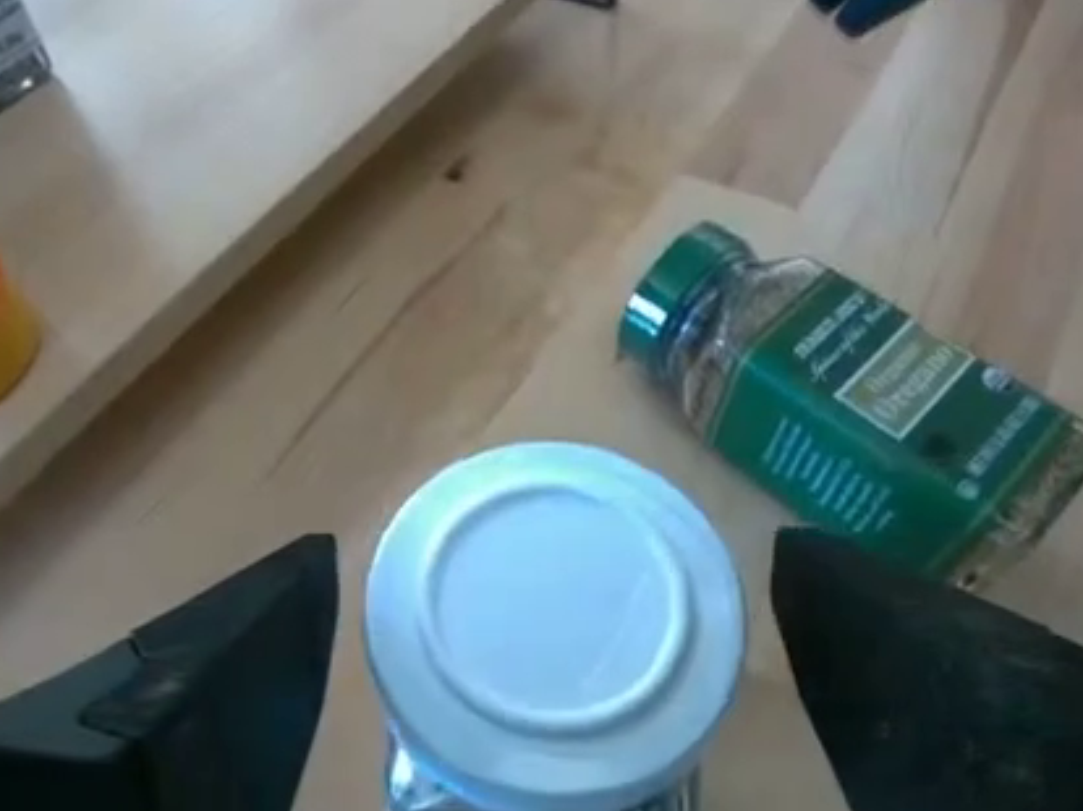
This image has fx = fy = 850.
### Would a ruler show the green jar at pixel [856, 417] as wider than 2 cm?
yep

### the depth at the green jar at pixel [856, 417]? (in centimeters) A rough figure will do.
About 19 cm from the camera.

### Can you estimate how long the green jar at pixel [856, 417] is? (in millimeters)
About 108 mm, I think.

